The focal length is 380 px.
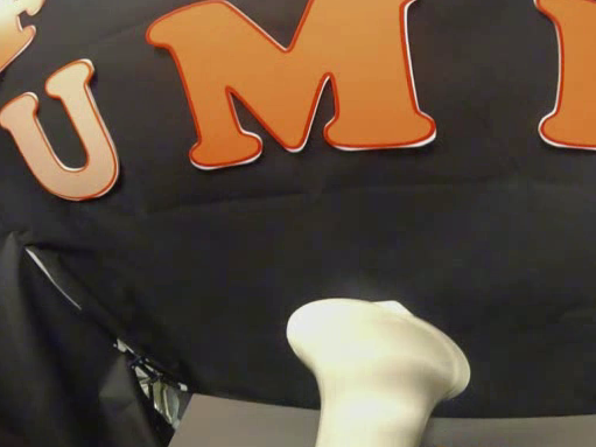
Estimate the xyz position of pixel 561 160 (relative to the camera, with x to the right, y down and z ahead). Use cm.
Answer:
(44.2, -15.6, 54.5)

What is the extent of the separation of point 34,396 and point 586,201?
1.578 m

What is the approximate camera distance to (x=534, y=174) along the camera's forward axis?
575 millimetres

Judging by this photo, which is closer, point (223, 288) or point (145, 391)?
point (223, 288)

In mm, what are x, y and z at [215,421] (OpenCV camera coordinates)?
(-55, 135, 200)

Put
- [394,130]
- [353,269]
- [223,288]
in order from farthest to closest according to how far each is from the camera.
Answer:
1. [223,288]
2. [353,269]
3. [394,130]

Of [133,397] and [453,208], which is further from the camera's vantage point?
[133,397]

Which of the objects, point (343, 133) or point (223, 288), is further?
point (223, 288)

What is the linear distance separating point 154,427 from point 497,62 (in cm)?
153.2

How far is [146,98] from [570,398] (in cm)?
127.8

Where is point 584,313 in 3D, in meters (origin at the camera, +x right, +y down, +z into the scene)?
(0.646, 0.192, 0.664)

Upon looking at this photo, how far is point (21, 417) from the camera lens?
2.756ft

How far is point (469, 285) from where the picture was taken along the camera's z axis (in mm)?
720

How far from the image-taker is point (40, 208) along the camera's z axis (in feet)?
2.898

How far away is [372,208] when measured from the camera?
2.266ft

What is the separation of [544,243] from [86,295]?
50.63 inches

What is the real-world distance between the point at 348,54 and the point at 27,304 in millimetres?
1161

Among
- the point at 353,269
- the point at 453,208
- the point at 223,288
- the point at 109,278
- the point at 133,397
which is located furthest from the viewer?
the point at 133,397

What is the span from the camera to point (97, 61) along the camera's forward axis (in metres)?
0.586

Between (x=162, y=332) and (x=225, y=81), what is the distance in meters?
0.885

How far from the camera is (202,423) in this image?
20.0 centimetres

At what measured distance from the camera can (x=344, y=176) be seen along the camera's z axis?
0.664 m

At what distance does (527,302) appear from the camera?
0.702 m
